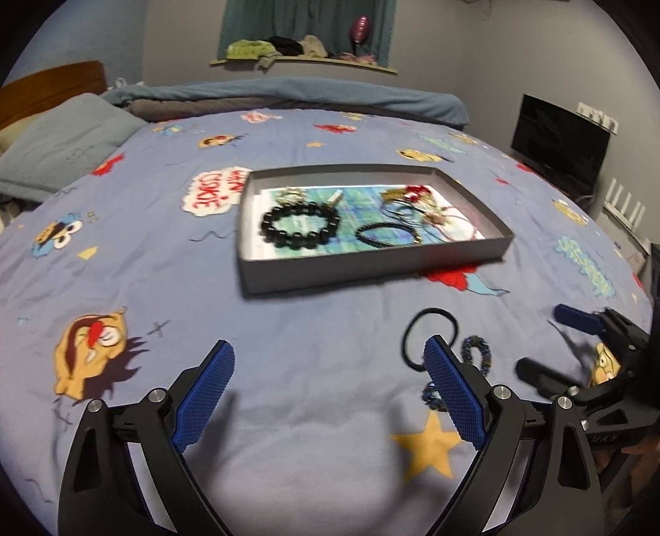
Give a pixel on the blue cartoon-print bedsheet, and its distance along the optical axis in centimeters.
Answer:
(288,412), 13.1 centimeters

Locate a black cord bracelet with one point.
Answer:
(385, 234)

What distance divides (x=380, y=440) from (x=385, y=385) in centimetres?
3.7

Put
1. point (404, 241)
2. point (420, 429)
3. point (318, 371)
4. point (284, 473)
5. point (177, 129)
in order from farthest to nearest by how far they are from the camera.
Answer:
point (177, 129), point (404, 241), point (318, 371), point (420, 429), point (284, 473)

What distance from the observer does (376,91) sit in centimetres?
95.4

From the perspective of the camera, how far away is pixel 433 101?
97.3 centimetres

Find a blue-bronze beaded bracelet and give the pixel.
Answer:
(476,355)

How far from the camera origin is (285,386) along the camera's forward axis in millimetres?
145

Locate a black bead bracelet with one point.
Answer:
(300, 227)

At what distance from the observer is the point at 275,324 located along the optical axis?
0.182 metres

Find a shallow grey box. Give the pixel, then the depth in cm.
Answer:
(371, 270), 21.3 cm

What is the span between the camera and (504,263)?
0.253 meters

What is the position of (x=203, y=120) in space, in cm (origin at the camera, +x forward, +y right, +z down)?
(69.9, -44.5, -53.5)

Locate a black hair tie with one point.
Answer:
(429,336)

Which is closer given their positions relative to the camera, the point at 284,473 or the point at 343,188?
the point at 284,473

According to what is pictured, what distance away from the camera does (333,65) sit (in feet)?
5.392

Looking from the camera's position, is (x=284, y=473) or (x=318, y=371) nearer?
(x=284, y=473)

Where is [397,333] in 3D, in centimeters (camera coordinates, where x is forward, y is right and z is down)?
(18.0, 5.0, 4.5)

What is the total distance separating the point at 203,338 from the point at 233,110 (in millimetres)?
1041

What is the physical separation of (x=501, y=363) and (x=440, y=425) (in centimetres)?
7.5

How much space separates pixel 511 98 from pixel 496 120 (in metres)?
0.255

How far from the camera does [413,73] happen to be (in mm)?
1743

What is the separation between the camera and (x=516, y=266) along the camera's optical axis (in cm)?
24.9
